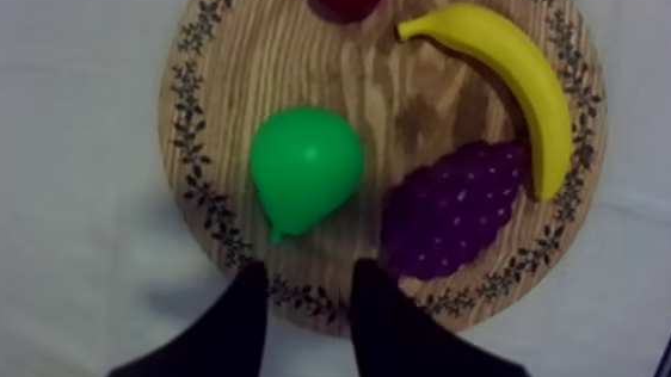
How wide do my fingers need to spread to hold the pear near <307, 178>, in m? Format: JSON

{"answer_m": 0.069}

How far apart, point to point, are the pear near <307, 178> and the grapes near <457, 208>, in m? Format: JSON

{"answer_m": 0.093}

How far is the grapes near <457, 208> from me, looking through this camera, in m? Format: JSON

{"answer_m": 0.270}

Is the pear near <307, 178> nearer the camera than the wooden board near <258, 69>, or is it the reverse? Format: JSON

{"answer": "pear"}

